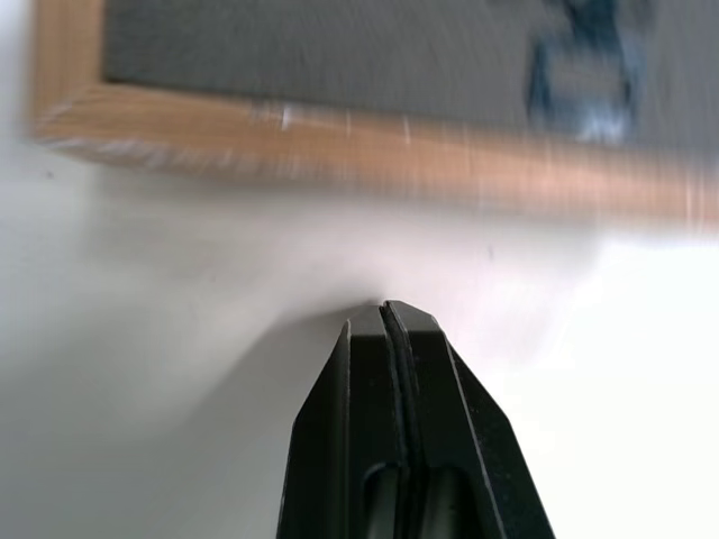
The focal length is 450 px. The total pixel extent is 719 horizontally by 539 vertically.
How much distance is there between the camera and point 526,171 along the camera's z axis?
8.2 cm

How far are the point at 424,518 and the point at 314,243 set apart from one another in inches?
2.33

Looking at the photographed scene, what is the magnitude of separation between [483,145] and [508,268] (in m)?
0.046

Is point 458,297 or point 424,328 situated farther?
point 458,297

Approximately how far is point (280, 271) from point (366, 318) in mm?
27

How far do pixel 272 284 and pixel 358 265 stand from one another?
0.020 meters

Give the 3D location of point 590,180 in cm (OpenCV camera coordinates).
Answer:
(4.6, -1.7, 8.6)

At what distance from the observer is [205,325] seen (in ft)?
0.311

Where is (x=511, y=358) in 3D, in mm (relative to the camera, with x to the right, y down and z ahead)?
(41, 23, 116)

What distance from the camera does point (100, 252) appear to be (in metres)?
0.089

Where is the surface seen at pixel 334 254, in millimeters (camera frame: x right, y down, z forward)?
(-4, -3, 101)

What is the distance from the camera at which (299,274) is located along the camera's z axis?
10.0 cm

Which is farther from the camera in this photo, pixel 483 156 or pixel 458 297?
pixel 458 297

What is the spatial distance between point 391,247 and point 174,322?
0.051 m

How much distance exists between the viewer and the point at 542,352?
0.120 meters

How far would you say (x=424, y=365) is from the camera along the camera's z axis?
0.225ft

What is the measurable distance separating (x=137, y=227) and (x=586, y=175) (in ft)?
0.293

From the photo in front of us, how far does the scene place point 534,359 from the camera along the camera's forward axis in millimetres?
119

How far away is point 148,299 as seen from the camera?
92 millimetres

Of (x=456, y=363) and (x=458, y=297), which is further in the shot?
(x=458, y=297)

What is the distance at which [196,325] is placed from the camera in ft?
0.309
